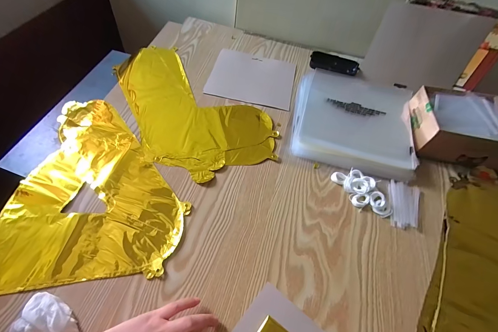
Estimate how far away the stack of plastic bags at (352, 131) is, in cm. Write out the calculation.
Edges: (291, 132), (418, 162)
Real size ≈ 26.7 cm
Size in the image = √((418 - 291)² + (162 - 132)²) = 130 px
Focal length ≈ 260 px
Distance = focal length · real size / size in the image = 260 · 26.7 / 130 = 53.4 cm
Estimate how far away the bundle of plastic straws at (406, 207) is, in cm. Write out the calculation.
Edges: (402, 182), (402, 228)
Real size ≈ 7.7 cm
Size in the image = 228 - 182 = 46 px
Distance = focal length · real size / size in the image = 260 · 7.7 / 46 = 43.5 cm
